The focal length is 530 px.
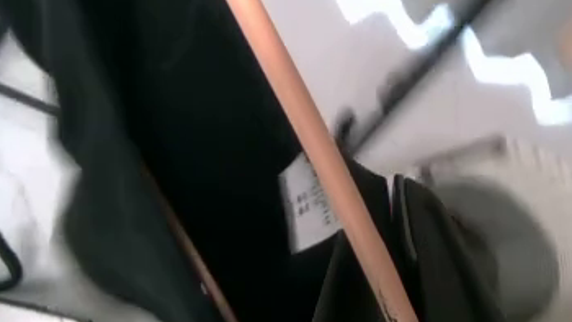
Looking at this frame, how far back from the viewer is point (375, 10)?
4.428 ft

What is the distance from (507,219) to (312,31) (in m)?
0.641

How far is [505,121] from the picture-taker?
1.331 m

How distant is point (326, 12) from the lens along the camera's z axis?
1.316 m

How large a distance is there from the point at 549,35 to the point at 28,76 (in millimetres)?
1225

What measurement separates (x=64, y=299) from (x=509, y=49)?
1.214 metres

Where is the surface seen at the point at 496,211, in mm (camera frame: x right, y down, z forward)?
(393, 93, 945)

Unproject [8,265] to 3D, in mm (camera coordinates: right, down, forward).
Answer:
(-502, 193, 1002)

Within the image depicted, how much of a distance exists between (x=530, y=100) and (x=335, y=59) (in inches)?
21.44

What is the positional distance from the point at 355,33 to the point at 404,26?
0.136m

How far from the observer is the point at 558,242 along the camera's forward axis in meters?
0.888

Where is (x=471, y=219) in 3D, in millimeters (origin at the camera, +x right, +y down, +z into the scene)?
(369, 116, 1010)

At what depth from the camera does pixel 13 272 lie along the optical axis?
3.287 ft

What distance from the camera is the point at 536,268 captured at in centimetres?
93.5

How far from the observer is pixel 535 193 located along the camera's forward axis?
0.847m

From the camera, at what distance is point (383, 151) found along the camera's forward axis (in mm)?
1232

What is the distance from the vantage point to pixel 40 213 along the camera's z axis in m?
1.044
